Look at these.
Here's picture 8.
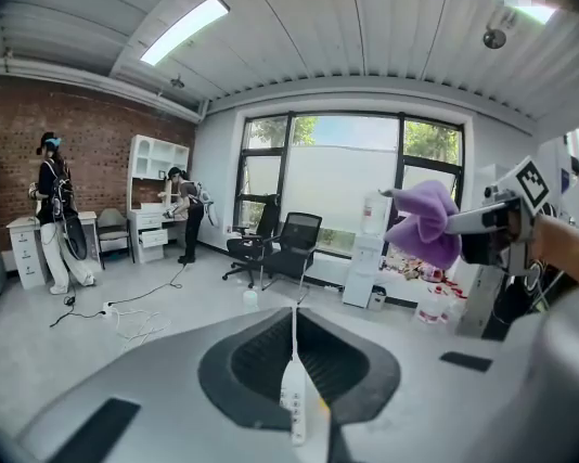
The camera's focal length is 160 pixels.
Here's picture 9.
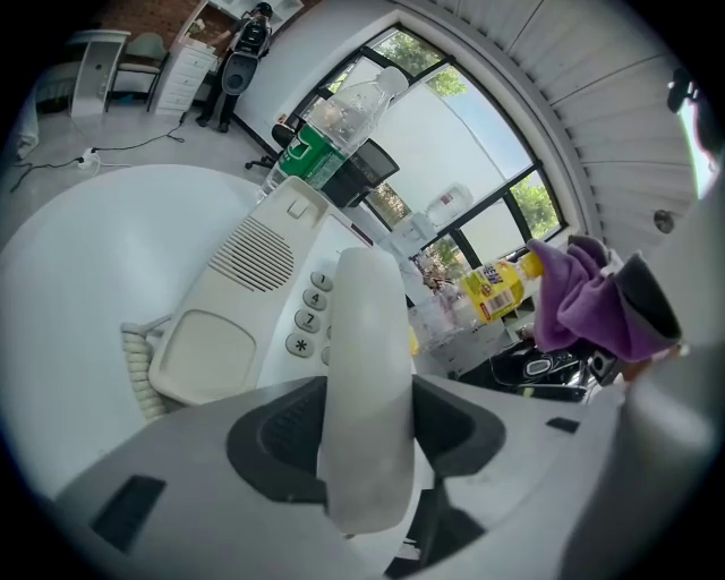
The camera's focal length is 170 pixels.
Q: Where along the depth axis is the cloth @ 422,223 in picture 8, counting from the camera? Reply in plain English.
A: The cloth @ 422,223 in picture 8 sits about 0.18 metres away.
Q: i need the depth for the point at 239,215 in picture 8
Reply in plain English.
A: I'd estimate 3.12 metres.
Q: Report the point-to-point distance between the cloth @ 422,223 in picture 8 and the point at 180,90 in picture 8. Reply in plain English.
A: It's about 3.82 metres.
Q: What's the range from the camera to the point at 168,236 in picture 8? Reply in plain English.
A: 2.85 metres.
